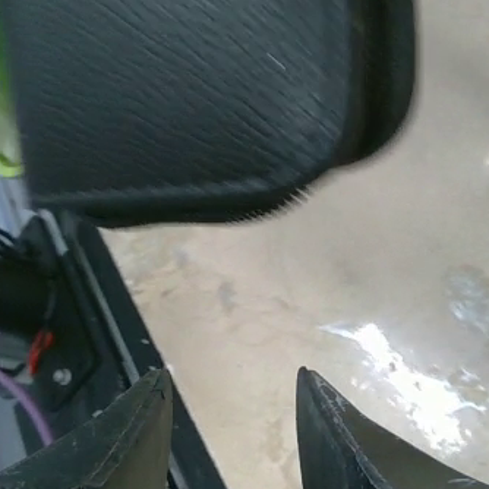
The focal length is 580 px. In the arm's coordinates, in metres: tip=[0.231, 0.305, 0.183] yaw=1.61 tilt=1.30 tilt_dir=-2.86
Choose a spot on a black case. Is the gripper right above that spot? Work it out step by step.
Black case: at (191, 84)
Spot straight below the gripper: (462, 439)
Offset right in the picture ≈ 0.034 m, after correcting for the viewing angle (in raw pixels, the point is left of the landing spot)
Offset up in the picture ≈ 0.042 m
Picture right, in the arm's axes = (cos(yaw), sin(yaw)) = (cos(1.61), sin(1.61)) = (-0.039, 0.999)
Picture up, in the arm's axes = (-sin(yaw), cos(yaw)) = (-0.999, -0.039)
Move = offset right * picture right + offset up * picture up = 0.034 * (-0.039, 0.999) + 0.042 * (-0.999, -0.039) = (-0.043, 0.032) m
Target = tip + move = (0.231, 0.305) + (-0.043, 0.032) = (0.188, 0.337) m
Length of the move = sqrt((-0.043)^2 + 0.032^2) = 0.054 m
Lined up (within 0.02 m)? 0.054 >= 0.02, so no
